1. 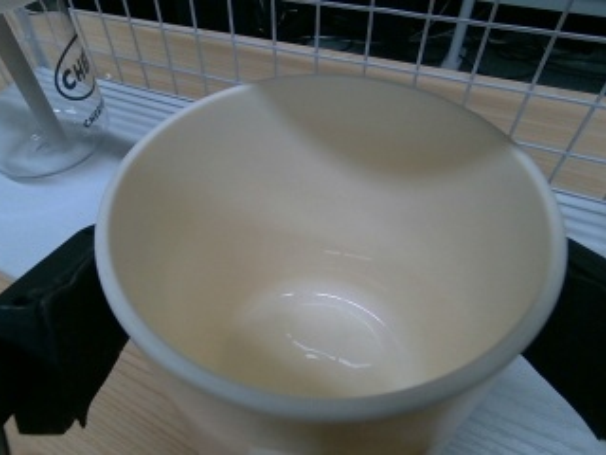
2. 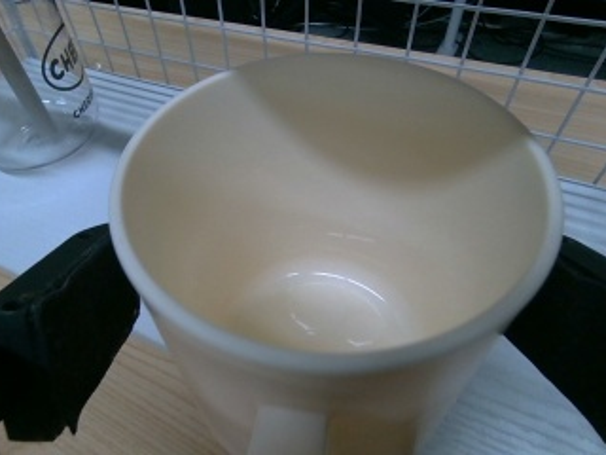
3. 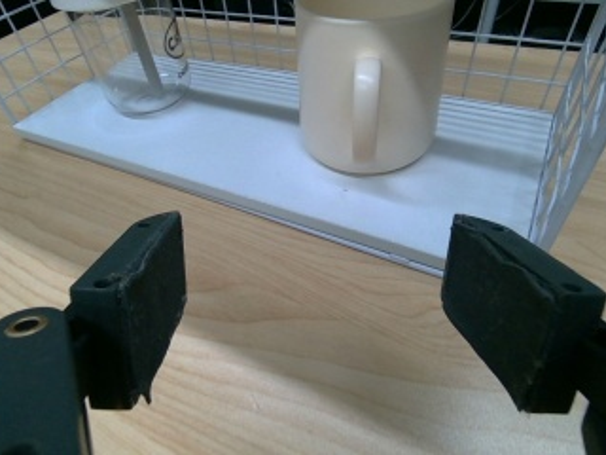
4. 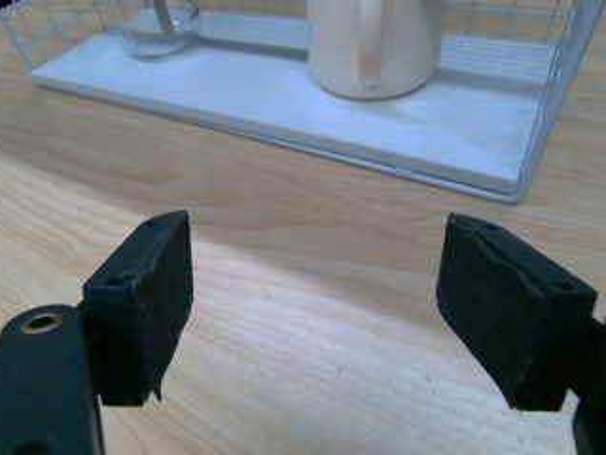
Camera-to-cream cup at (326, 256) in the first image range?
0.138 metres

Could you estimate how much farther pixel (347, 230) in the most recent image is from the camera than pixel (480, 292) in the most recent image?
0.124 metres

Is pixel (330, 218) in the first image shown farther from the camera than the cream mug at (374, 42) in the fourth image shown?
Nope

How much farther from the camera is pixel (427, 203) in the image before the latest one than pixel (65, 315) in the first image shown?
0.169 metres

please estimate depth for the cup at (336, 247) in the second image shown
0.138 metres

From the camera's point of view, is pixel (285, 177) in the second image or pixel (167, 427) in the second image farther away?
Pixel (167, 427) in the second image

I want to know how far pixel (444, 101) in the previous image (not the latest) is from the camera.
0.304 metres

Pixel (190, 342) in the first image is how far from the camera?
0.102 metres

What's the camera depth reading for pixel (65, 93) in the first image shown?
0.190 metres

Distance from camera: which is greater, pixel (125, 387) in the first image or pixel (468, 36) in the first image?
Pixel (468, 36) in the first image

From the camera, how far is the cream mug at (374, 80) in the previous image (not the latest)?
0.187 metres

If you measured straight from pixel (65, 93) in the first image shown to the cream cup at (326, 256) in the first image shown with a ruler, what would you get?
0.151 metres

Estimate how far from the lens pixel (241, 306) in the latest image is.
0.186 metres

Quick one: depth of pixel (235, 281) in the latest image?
0.196 metres

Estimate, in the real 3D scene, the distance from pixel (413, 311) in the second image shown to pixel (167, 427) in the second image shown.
0.098 metres

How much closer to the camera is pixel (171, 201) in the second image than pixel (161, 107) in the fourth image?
0.200 metres

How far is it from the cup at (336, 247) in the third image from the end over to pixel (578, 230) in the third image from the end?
0.121 metres

